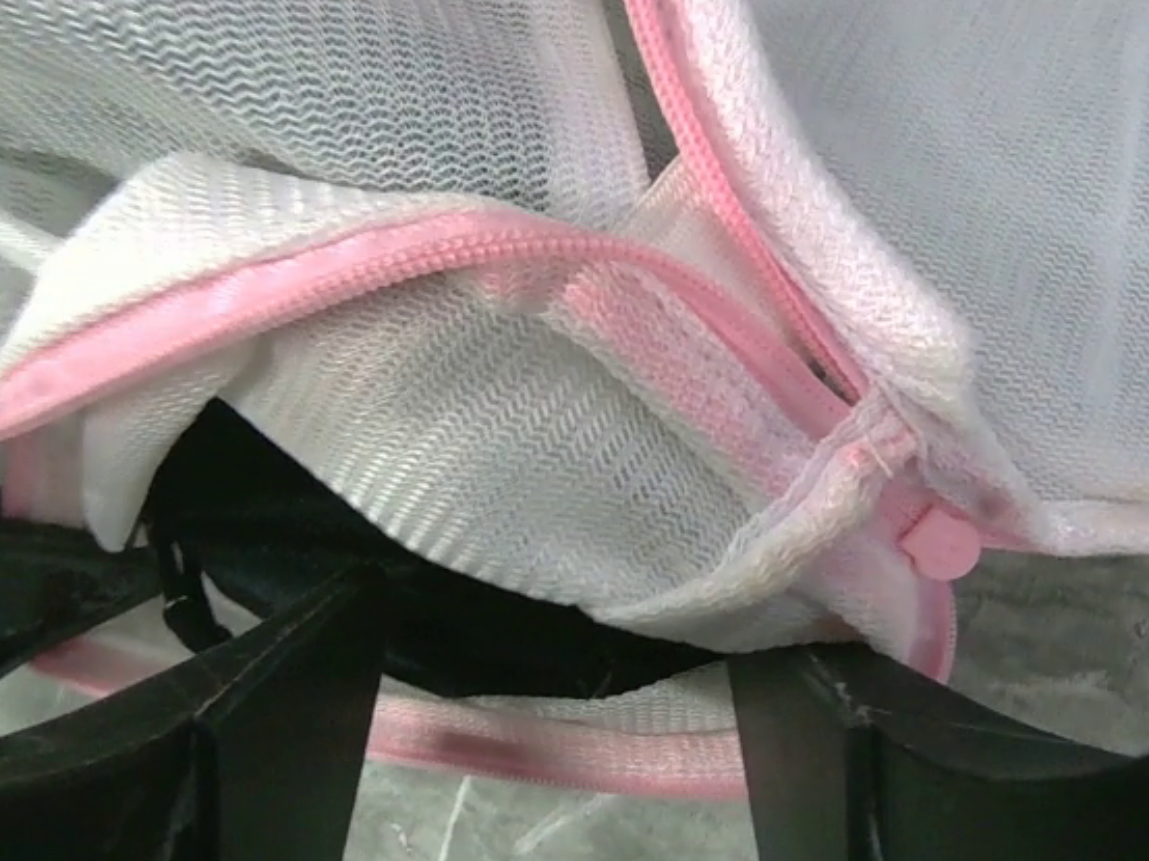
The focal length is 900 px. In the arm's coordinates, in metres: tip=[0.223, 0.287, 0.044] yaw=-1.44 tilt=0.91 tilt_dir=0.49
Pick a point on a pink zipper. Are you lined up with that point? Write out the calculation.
Pink zipper: at (739, 214)
Spot straight below the gripper: (558, 588)
Gap right in the image ≈ 0.042 m
Gap up in the image ≈ 0.048 m
Image right, in the arm's axes = (cos(yaw), sin(yaw)) = (cos(-1.44), sin(-1.44)) = (0.130, -0.991)
Image up, in the arm's axes = (-sin(yaw), cos(yaw)) = (0.991, 0.130)
Move = gap right * image right + gap up * image up = 0.042 * (0.130, -0.991) + 0.048 * (0.991, 0.130) = (0.053, -0.035) m
Goal = tip + move = (0.223, 0.287) + (0.053, -0.035) = (0.276, 0.252) m
Length of the move = sqrt(0.053^2 + (-0.035)^2) = 0.064 m
Lined up (within 0.02 m)? 0.064 >= 0.02, so no
